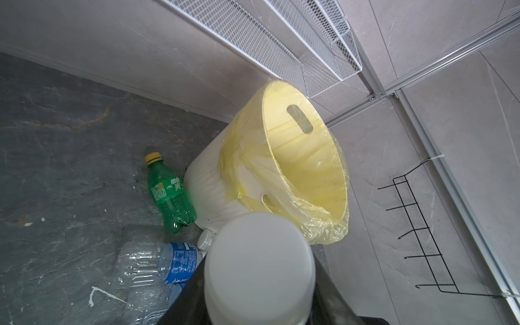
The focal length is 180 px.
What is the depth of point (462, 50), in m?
0.587
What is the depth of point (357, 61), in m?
0.382
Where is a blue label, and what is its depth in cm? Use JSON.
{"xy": [183, 267], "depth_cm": 32.8}
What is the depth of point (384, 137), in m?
0.726
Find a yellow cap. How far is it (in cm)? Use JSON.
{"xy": [152, 157], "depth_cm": 38.2}
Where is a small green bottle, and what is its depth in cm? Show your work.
Location: (174, 204)
Endpoints: (151, 152), (183, 226)
Apparent size = √((183 − 151)² + (226 − 152)²) = 81 px
True size ≈ 15.9 cm
Distance = focal length × true size / apparent size = 180 × 15.9 / 81 = 35.3 cm
